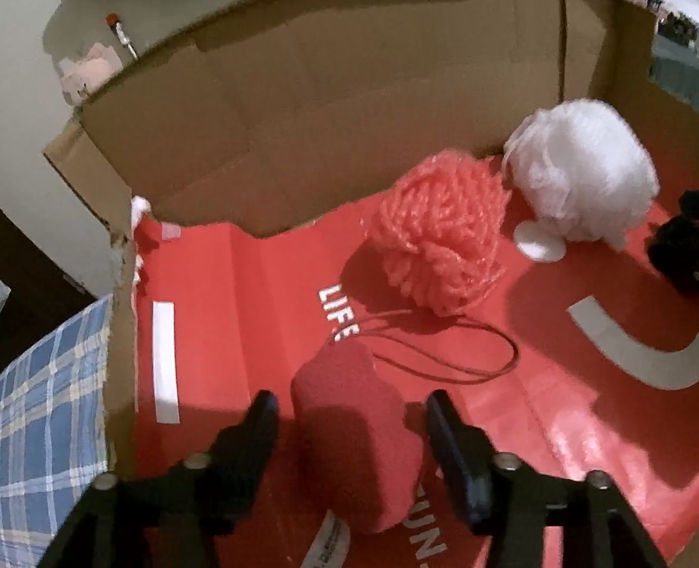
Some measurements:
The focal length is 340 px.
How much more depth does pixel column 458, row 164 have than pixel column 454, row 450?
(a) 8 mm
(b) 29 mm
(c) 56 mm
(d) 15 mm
c
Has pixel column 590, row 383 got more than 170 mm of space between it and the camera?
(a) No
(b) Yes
a
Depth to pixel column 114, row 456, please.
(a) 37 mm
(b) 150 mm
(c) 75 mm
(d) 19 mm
c
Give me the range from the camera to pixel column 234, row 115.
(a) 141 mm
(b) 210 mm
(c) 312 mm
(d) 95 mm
a
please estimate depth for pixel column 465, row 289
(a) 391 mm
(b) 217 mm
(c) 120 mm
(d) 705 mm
c
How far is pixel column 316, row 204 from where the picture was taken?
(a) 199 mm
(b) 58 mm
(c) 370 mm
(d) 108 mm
a
